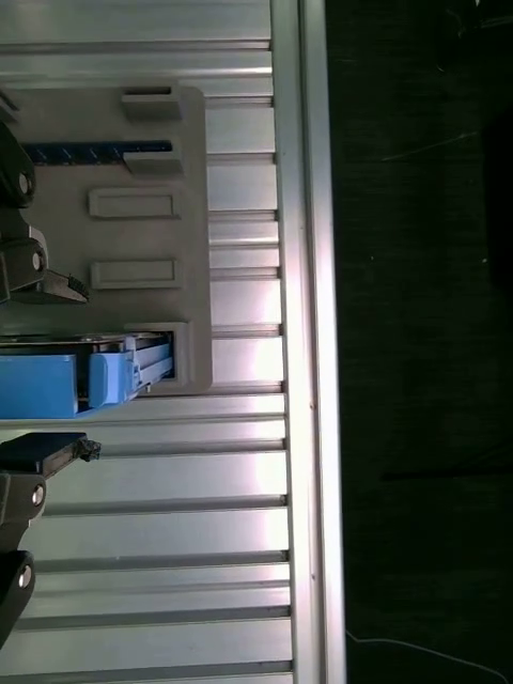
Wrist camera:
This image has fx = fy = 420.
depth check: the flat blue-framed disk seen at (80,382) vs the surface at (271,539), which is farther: The surface at (271,539).
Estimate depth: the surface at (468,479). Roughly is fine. About 1089mm.
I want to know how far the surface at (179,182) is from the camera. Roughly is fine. About 278mm.
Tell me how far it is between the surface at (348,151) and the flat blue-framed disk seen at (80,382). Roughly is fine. About 1094mm.
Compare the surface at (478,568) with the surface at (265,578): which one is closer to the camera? The surface at (265,578).
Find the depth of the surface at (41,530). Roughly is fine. About 291mm.
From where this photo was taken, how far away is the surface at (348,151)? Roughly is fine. About 1064mm.
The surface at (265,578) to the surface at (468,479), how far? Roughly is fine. About 986mm.
